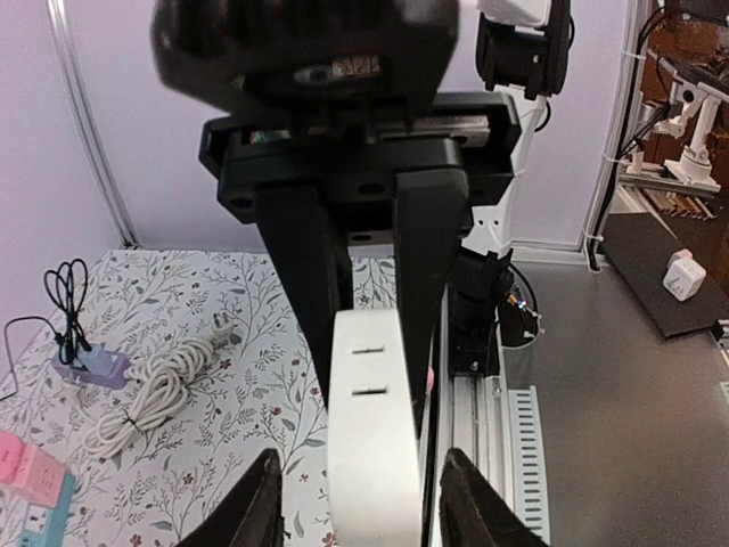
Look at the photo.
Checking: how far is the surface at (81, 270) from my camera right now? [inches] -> ~27.7in
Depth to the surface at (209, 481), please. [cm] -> ~38.6cm
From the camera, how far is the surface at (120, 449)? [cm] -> ~41.1cm
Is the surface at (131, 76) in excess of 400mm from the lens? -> yes
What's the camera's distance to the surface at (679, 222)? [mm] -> ~731mm
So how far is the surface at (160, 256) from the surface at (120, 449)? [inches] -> ~17.5in
